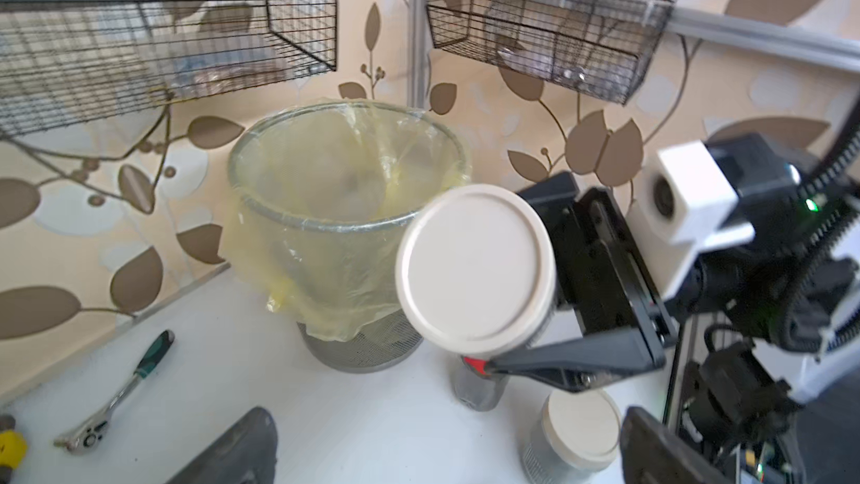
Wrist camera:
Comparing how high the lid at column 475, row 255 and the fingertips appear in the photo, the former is higher.
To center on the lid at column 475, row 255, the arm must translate right.
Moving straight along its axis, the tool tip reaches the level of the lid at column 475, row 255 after 8.7 cm.
